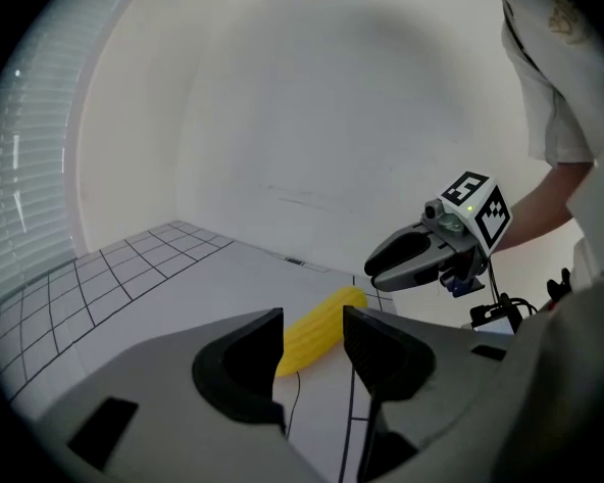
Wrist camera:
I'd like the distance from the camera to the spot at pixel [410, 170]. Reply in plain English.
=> 236 mm or so.
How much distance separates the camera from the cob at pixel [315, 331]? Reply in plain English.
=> The depth is 153 mm.
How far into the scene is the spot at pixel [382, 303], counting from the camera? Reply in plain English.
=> Roughly 254 mm from the viewpoint.
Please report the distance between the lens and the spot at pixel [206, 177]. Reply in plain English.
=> About 347 mm.
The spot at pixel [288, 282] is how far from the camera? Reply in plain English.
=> It's roughly 276 mm from the lens.
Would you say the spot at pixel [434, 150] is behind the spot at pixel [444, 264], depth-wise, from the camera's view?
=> Yes.
